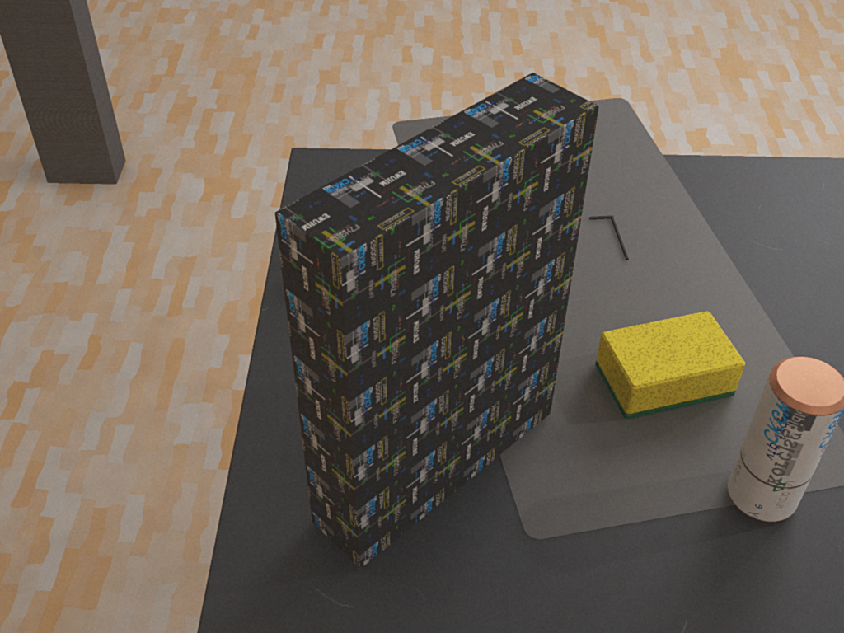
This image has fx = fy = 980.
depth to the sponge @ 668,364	80.6 cm
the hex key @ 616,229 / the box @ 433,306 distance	44.5 cm
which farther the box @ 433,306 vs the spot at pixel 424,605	The spot at pixel 424,605
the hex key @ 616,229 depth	98.9 cm
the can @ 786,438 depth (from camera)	67.7 cm
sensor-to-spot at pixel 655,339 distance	82.6 cm
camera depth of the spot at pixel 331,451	64.3 cm
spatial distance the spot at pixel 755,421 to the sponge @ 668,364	11.6 cm
